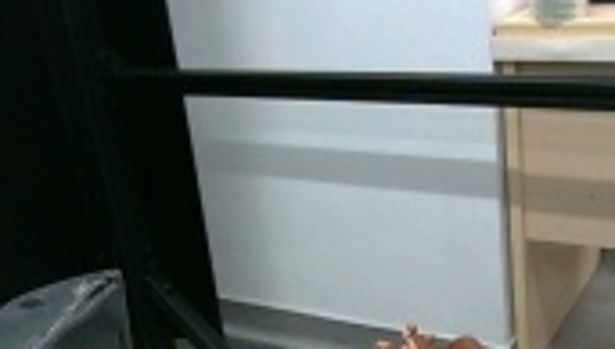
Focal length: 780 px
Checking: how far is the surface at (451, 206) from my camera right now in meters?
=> 1.52
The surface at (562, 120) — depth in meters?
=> 1.37
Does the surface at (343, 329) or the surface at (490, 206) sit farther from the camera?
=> surface at (343, 329)
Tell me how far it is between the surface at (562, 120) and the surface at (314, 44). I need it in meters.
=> 0.50
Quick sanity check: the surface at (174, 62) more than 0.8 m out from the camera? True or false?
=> true
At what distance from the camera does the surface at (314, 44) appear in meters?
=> 1.56
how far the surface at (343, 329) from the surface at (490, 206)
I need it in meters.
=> 0.49
